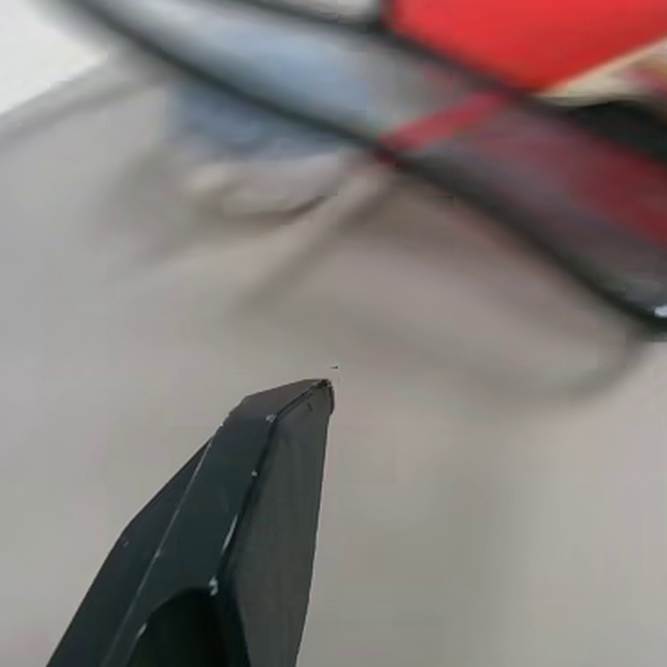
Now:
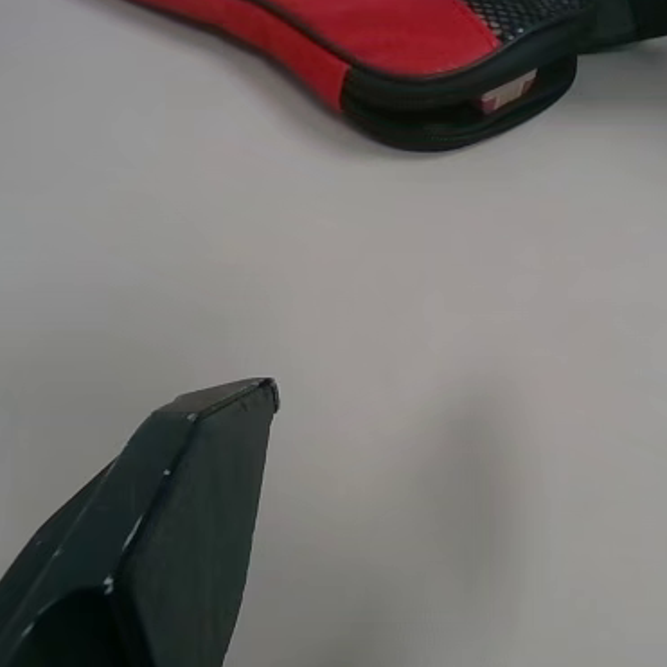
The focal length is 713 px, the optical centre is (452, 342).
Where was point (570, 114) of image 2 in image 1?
out of view
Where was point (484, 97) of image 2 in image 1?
out of view
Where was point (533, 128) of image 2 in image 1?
out of view
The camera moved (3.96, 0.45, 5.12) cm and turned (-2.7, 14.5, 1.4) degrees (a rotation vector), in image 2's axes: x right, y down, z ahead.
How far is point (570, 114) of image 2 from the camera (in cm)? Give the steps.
Match in image 1: out of view, so can't triangulate
Estimated depth ≈ 25.9 cm
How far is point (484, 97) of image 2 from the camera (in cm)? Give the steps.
Match in image 1: out of view, so can't triangulate
Estimated depth ≈ 23.4 cm
